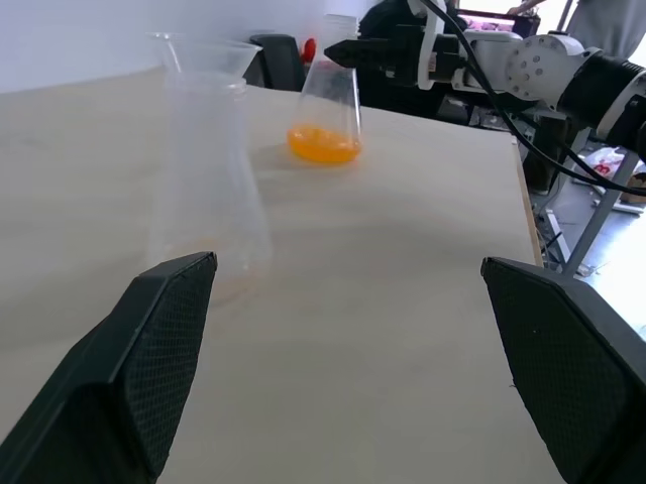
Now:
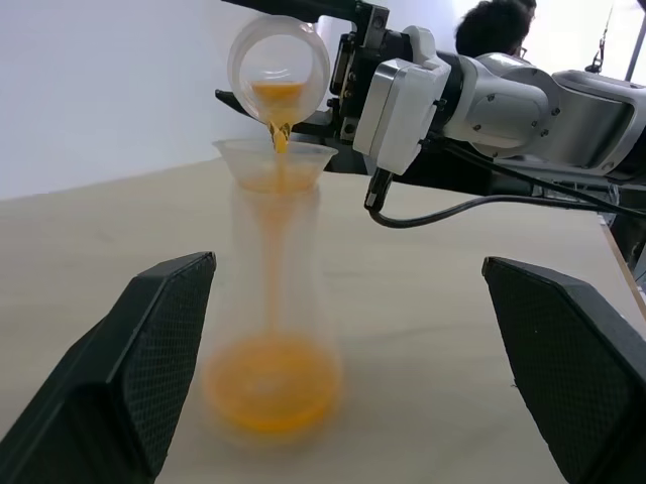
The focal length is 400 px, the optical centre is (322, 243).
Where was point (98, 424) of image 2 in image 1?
on the gripper
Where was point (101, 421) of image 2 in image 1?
on the gripper
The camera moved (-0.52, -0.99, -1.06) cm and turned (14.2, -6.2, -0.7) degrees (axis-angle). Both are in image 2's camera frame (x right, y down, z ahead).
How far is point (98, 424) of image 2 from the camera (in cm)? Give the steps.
Same point in image 1: it moves with the camera, so can't triangulate
Estimated depth ≈ 5.7 cm
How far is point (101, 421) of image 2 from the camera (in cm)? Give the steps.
Same point in image 1: it moves with the camera, so can't triangulate
Estimated depth ≈ 5.7 cm
